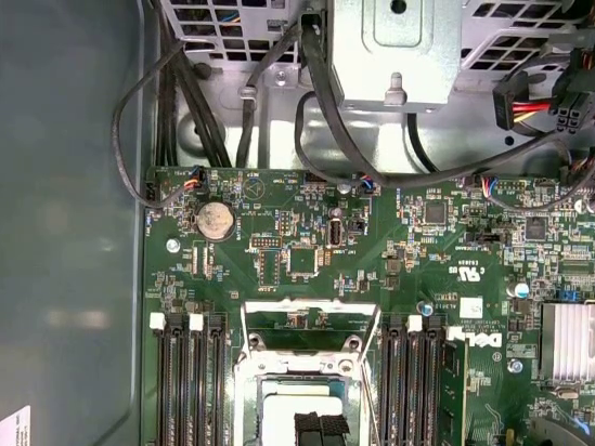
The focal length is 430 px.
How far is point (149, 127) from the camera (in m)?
0.24
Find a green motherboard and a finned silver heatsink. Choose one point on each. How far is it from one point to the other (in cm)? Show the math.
Green motherboard: at (434, 278), depth ≈ 24.2 cm
Finned silver heatsink: at (587, 338), depth ≈ 23.3 cm
Offset across the image ≈ 8.8 cm
Depth offset = 24.2 − 23.3 = 0.9 cm
Distance = √(offset across the image² + depth offset²) = √(8.8² + 0.9²) = 8.8 cm
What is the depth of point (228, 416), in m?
0.24
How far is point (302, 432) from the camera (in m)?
0.14
